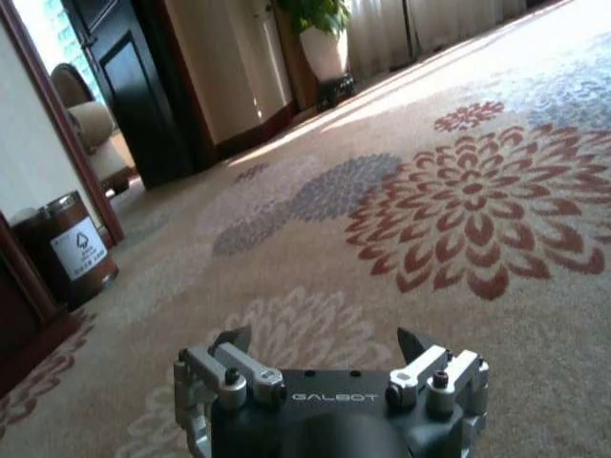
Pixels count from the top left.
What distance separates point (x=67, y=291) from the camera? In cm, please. Close to 104 centimetres.
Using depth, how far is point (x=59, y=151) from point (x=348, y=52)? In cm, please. Roughly 217 centimetres in a straight line.
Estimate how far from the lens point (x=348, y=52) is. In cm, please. Looks like 269 centimetres.
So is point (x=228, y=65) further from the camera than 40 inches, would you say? Yes.
